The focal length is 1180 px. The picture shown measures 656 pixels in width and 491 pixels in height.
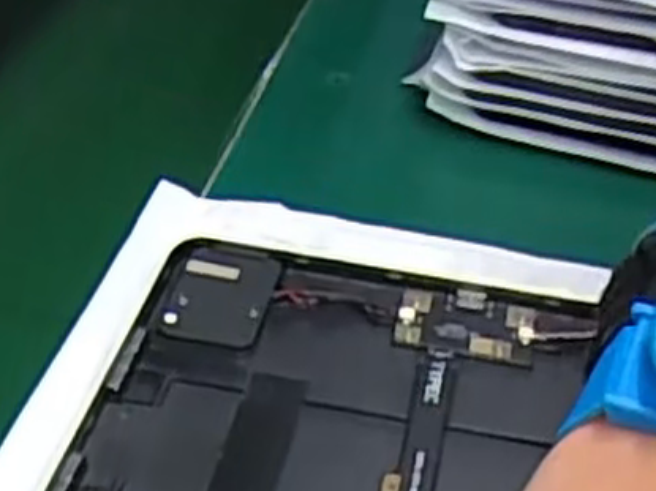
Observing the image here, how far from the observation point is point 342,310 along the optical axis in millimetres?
320

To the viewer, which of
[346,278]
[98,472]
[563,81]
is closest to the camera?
[98,472]

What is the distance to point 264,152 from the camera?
539 mm

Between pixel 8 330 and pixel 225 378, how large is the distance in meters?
0.183

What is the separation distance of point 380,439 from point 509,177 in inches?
10.80

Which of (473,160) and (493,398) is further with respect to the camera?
(473,160)

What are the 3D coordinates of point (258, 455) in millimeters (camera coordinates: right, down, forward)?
(-16, 49, 281)

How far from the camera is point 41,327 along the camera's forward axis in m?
0.465

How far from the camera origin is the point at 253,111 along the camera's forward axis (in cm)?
54.3

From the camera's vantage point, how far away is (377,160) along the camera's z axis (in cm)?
55.0

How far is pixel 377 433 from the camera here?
28.6 centimetres

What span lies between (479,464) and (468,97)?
271 mm

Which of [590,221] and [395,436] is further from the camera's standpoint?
[590,221]

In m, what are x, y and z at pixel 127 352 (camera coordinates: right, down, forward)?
(-0.050, 0.026, 0.298)

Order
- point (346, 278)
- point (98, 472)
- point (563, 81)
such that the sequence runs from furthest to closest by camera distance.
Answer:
point (563, 81) > point (346, 278) > point (98, 472)

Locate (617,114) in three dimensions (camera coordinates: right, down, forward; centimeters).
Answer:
(12.8, -5.8, 51.3)

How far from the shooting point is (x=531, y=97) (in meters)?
0.518

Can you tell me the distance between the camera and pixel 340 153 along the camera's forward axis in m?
0.549

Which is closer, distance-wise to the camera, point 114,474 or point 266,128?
point 114,474

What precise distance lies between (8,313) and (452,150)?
21.5 cm

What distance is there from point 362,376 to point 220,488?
4.8cm

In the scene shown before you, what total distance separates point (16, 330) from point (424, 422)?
22.0 centimetres

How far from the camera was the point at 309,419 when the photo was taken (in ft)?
0.949
